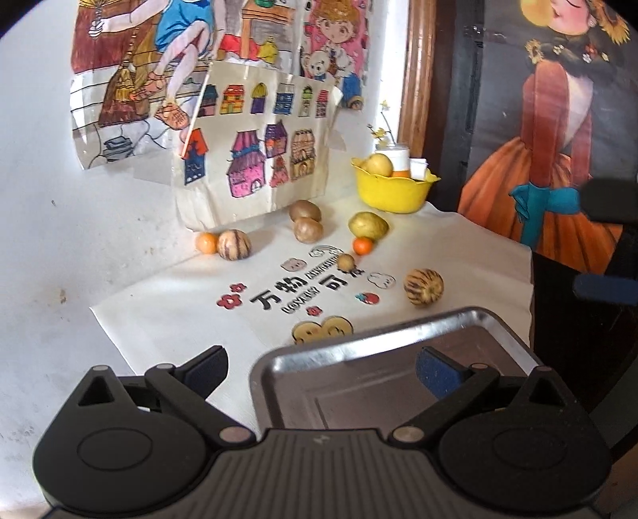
What's the 3D distance the yellow bowl at <393, 192> to the yellow fruit at <379, 165>?
a) 2.1 cm
b) 3.8 cm
c) 7.0 cm
Answer: c)
distance from camera to the yellow fruit at <379, 165>?
a) 59.0 cm
b) 109.4 cm
c) 376.9 cm
d) 203.1 cm
Answer: a)
If I'm looking through this camera, how far away is the steel tray at <359, 355>?
a) 62.2 cm
b) 29.1 cm
Answer: b)
Tell me the distance from the viewpoint to the striped melon at <424, 286>.
a) 24.7 cm
b) 16.9 cm
c) 35.9 cm
Answer: c)
